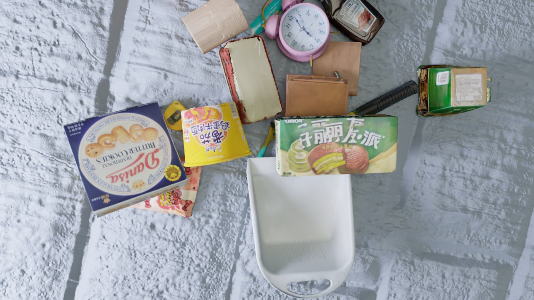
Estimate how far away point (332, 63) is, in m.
0.812
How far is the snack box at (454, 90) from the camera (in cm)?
81.9
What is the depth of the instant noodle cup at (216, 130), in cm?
75.9
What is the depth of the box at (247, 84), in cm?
77.8
